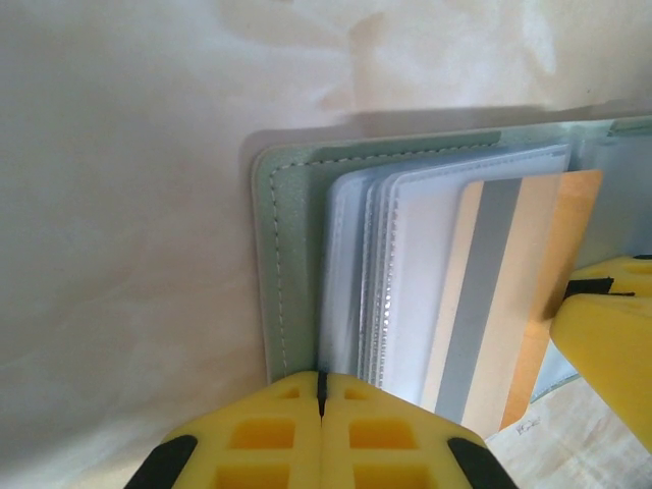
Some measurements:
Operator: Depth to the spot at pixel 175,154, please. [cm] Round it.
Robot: 6 cm.
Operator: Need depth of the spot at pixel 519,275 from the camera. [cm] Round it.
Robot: 10 cm from the camera.
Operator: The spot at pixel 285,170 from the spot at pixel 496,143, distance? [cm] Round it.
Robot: Approximately 5 cm.
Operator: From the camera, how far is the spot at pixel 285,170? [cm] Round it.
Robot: I'd say 7 cm.
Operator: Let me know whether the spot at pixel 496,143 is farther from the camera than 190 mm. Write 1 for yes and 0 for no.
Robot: 0
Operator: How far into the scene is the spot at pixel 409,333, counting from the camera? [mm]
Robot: About 92 mm from the camera.
